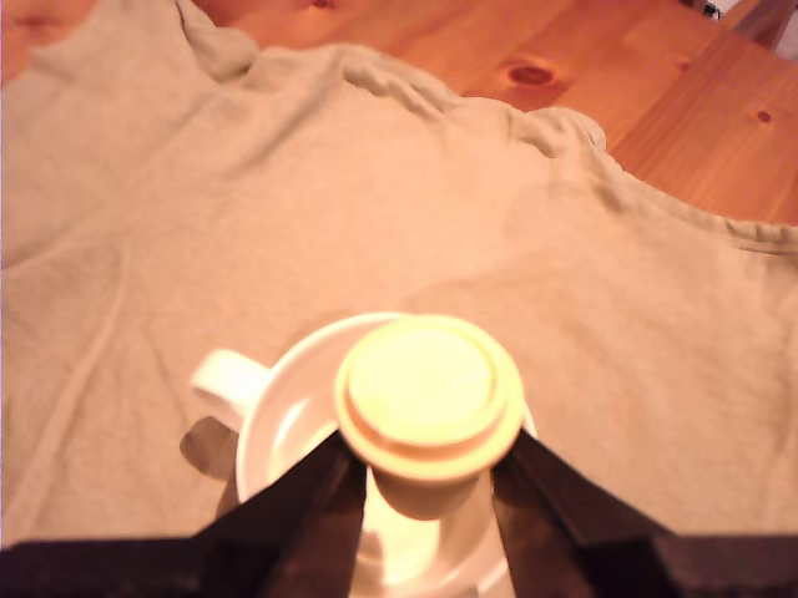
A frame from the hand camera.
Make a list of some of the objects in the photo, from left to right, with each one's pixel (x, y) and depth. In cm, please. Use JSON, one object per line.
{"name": "beige cloth", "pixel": [177, 189], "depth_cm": 27.8}
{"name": "white mug", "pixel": [447, 536], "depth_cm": 15.5}

